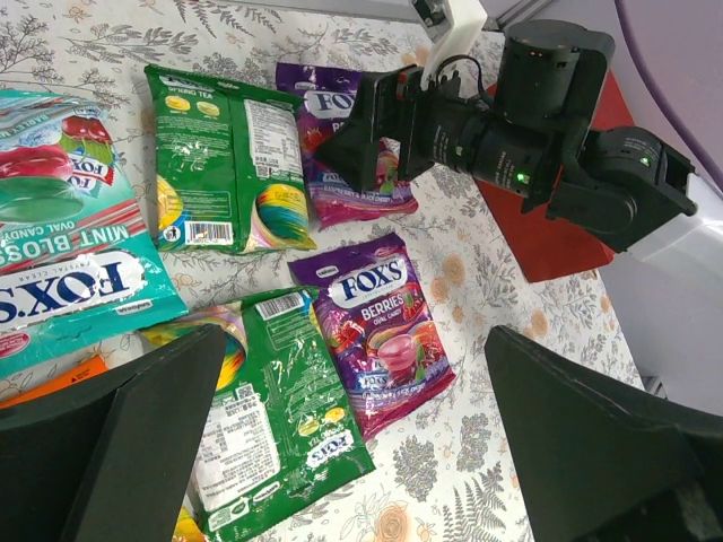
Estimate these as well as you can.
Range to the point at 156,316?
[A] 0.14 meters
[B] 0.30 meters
B
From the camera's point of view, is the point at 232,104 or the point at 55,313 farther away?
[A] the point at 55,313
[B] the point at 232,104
B
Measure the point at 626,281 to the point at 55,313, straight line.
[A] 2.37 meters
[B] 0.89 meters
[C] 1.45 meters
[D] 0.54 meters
B
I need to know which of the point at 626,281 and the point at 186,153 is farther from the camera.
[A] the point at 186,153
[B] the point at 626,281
B
